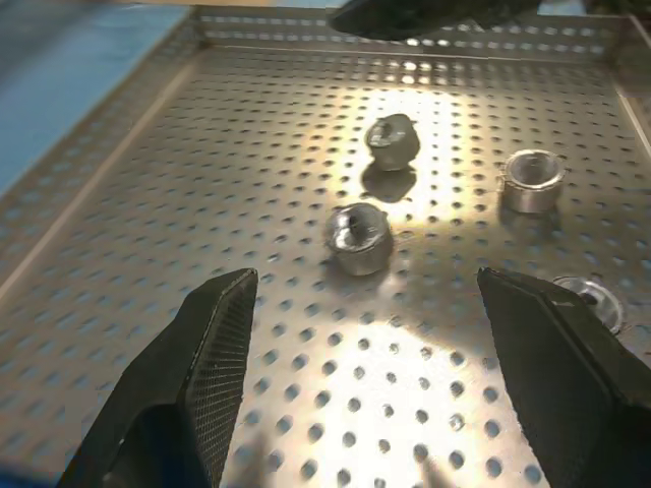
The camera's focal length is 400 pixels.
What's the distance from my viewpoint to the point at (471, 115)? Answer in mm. It's about 324 mm away.
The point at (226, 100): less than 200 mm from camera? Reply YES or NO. NO.
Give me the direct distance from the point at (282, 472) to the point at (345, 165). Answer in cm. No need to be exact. roughly 20 cm
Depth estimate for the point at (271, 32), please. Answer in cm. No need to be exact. Roughly 42 cm.
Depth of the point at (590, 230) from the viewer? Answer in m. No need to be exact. 0.24 m or so.
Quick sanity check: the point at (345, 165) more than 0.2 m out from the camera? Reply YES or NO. YES.
